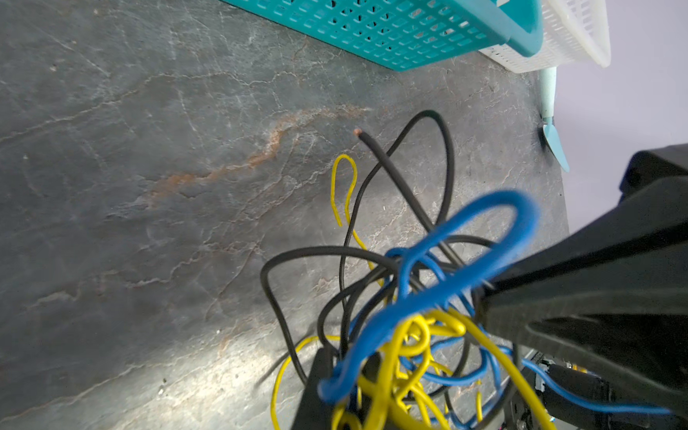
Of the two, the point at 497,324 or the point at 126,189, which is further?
the point at 126,189

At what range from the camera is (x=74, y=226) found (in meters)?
0.118

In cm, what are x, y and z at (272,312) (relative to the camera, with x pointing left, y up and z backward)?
(4.5, -5.7, -16.7)

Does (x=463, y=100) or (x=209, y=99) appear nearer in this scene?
(x=209, y=99)

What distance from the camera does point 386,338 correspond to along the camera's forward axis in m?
0.081

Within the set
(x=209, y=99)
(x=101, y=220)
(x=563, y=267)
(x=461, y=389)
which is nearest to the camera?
(x=563, y=267)

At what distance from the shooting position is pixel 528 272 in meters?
0.095

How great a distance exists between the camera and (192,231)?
0.144 metres

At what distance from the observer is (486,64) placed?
37.1 cm

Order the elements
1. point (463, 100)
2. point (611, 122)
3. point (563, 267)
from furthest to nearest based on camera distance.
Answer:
point (611, 122) → point (463, 100) → point (563, 267)

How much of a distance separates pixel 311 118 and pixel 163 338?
154 millimetres

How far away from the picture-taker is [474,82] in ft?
1.132

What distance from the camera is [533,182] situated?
1.439 ft

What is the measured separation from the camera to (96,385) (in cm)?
11.8

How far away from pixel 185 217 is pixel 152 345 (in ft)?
0.200

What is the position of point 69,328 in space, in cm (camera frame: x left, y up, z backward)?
(11.9, -4.6, -11.4)

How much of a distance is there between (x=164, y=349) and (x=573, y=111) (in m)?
0.682

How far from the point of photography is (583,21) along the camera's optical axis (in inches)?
14.65

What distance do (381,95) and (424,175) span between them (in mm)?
84

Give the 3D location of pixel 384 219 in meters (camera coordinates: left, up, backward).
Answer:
(-0.035, -0.004, -0.231)

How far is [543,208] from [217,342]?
52.2 cm

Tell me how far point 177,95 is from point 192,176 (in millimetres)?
43

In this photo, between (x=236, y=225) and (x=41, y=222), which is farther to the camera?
(x=236, y=225)
